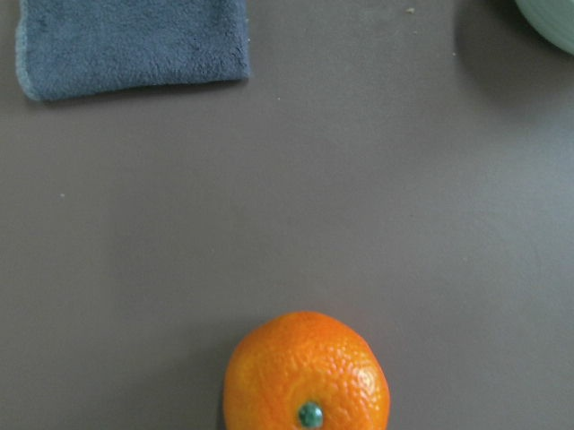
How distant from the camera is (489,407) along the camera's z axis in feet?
0.689

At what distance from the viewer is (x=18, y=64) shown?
8.65 inches

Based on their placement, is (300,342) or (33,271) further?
(33,271)

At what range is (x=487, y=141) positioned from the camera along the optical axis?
9.02 inches

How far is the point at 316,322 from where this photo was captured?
17.6cm

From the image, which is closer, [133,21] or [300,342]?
[300,342]

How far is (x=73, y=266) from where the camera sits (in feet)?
0.722

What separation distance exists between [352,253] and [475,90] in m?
0.116

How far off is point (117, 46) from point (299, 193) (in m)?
0.126

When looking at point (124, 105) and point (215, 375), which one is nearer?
point (215, 375)

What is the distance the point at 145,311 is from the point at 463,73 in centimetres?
21.8

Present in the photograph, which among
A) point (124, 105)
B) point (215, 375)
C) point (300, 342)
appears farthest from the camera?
point (124, 105)

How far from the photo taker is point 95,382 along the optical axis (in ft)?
0.694

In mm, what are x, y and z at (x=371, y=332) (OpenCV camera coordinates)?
(43, 62, 215)

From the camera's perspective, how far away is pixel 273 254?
0.221 meters

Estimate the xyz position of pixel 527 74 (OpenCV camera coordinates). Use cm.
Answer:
(13.6, -7.9, 23.4)

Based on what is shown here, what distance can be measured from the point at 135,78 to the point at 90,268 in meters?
0.105

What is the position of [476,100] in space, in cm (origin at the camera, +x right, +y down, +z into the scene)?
(10.6, -6.3, 23.2)

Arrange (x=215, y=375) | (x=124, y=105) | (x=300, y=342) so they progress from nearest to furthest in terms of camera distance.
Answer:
1. (x=300, y=342)
2. (x=215, y=375)
3. (x=124, y=105)

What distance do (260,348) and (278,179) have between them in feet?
0.308

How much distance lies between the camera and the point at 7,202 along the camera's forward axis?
22.5cm

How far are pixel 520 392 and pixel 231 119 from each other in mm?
209

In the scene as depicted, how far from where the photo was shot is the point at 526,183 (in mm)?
226
